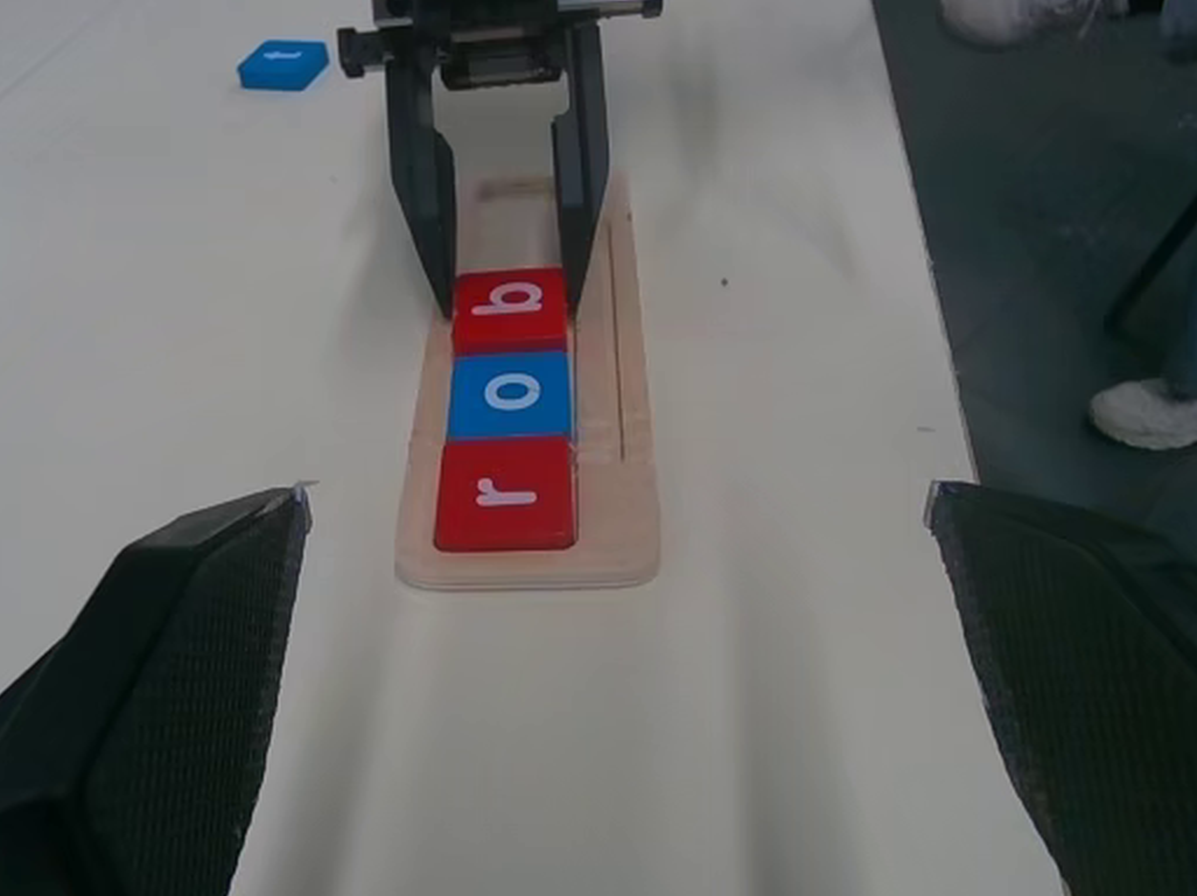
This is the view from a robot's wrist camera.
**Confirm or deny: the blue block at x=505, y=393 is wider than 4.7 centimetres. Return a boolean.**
false

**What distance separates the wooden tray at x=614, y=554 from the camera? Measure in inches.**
8.1 inches

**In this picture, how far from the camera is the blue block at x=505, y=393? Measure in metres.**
0.237 metres

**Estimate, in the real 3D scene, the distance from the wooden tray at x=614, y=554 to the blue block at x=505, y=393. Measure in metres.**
0.054 metres

